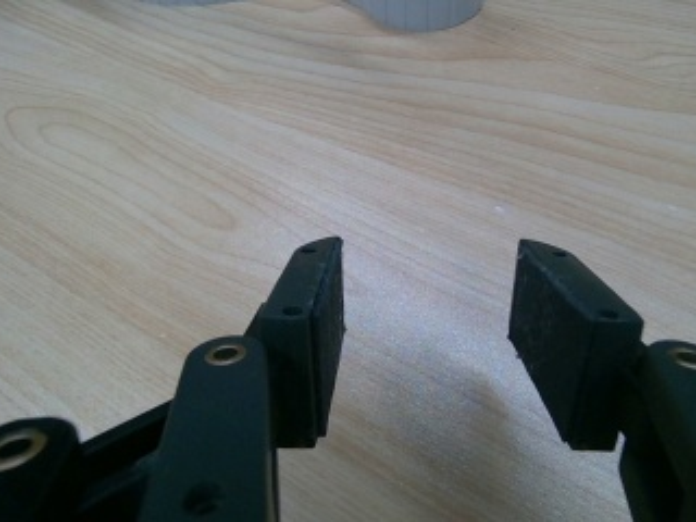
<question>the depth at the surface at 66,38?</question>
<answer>23.7 centimetres</answer>
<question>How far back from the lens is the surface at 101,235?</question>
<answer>16.1 centimetres</answer>
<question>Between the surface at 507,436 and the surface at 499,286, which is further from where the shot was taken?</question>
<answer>the surface at 499,286</answer>
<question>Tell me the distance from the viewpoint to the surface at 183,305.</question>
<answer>14.2 centimetres</answer>
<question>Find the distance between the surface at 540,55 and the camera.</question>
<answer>19.3 centimetres</answer>
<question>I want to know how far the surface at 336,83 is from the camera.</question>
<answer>19.6 centimetres</answer>
